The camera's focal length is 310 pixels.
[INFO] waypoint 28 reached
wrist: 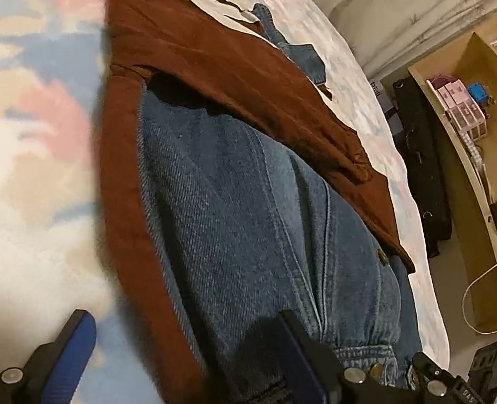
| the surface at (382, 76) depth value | 153 centimeters |
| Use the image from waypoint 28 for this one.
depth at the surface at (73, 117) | 15 centimeters |
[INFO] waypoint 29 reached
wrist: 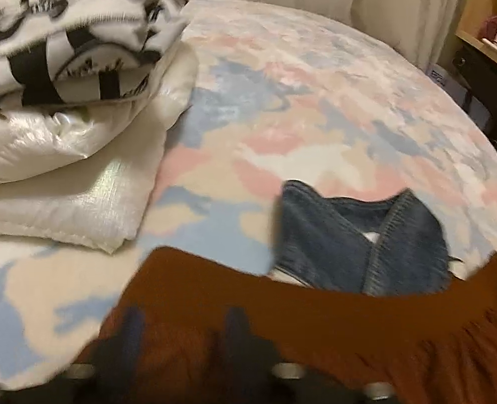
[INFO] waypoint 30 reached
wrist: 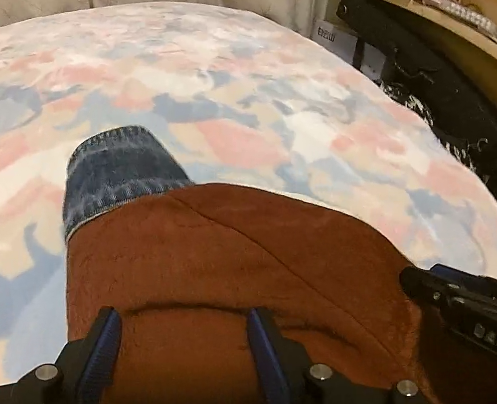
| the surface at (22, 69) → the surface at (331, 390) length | 62 centimeters |
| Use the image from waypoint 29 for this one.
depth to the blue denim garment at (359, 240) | 24 centimeters |
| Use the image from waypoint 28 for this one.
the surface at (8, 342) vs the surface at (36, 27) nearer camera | the surface at (8, 342) |
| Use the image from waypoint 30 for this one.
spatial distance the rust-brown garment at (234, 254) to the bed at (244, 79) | 41 centimeters |
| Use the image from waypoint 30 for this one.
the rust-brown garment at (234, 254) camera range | 15 centimeters |
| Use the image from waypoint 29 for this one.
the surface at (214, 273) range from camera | 17 centimeters |
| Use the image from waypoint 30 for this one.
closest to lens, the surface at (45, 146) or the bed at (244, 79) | the surface at (45, 146) |
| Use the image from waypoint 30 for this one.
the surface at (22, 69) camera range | 41 centimeters |
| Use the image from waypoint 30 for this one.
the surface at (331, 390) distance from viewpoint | 7 centimeters |
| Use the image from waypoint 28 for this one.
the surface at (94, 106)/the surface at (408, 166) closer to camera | the surface at (94, 106) |
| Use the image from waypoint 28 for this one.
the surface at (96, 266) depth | 13 centimeters |
